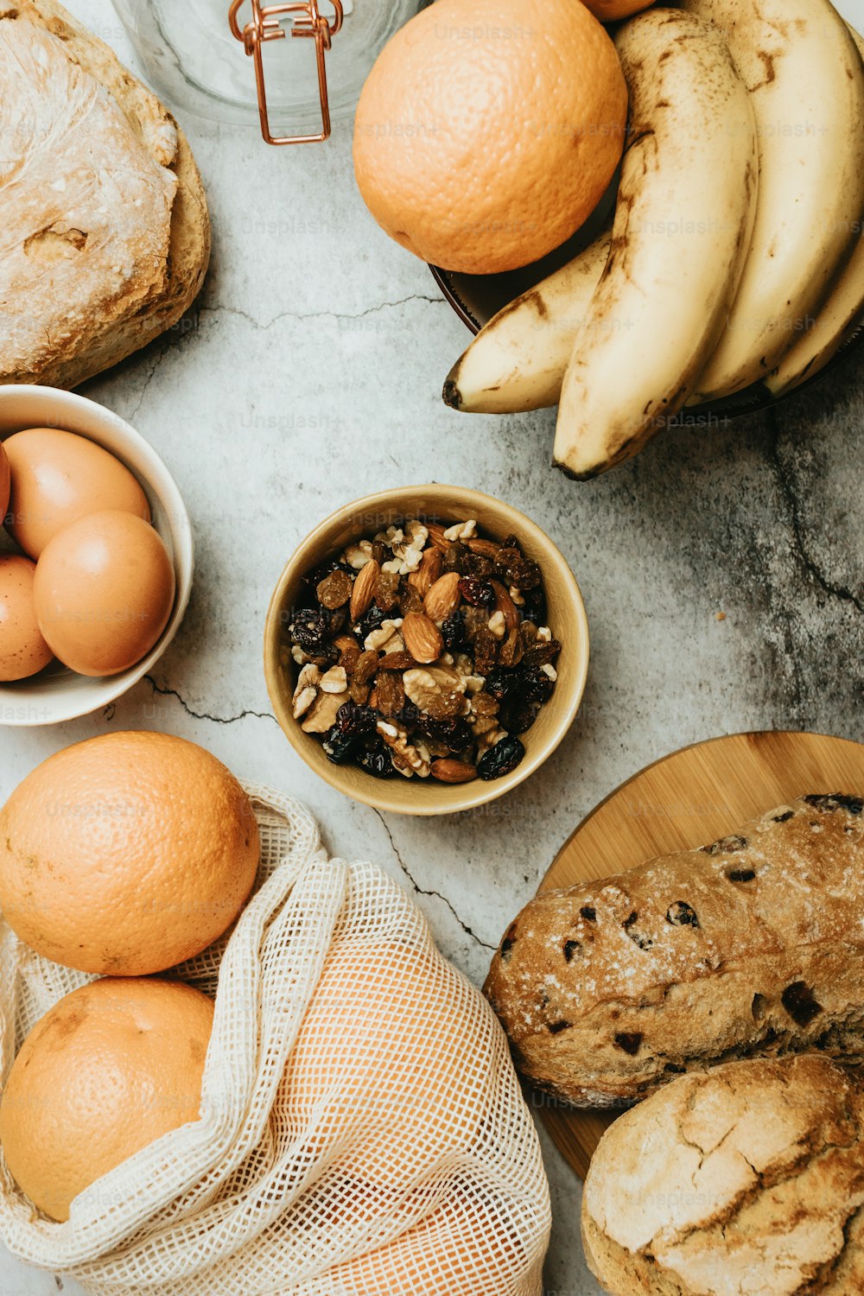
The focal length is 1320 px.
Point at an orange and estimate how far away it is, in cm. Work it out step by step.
Position in the image: (390, 1062)
Opposite edges: (388, 943), (393, 1186)
Span in the image = sqrt((393 - 388)**2 + (1186 - 943)**2) = 243 px
Actual span ~ 7.9 cm
Distance = focal length * actual span / span in the image = 1320 * 7.9 / 243 = 42.9 cm
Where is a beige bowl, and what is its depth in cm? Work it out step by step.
Position in the image: (557, 619)
Opposite edges: (420, 813), (443, 486)
Span in the image = sqrt((443 - 420)**2 + (813 - 486)**2) = 328 px
Actual span ~ 11.3 cm
Distance = focal length * actual span / span in the image = 1320 * 11.3 / 328 = 45.5 cm
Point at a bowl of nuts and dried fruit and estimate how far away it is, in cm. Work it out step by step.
Position in the image: (425, 650)
Opposite edges: (360, 800), (490, 497)
Span in the image = sqrt((490 - 360)**2 + (800 - 497)**2) = 330 px
Actual span ~ 11.5 cm
Distance = focal length * actual span / span in the image = 1320 * 11.5 / 330 = 46.0 cm
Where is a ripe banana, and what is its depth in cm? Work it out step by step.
Position in the image: (663, 243)
Opposite edges: (605, 468), (706, 25)
Span in the image = sqrt((706 - 605)**2 + (468 - 25)**2) = 454 px
Actual span ~ 13.5 cm
Distance = focal length * actual span / span in the image = 1320 * 13.5 / 454 = 39.3 cm
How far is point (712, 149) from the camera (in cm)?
38.9
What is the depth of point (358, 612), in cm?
46.6
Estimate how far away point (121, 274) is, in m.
0.468
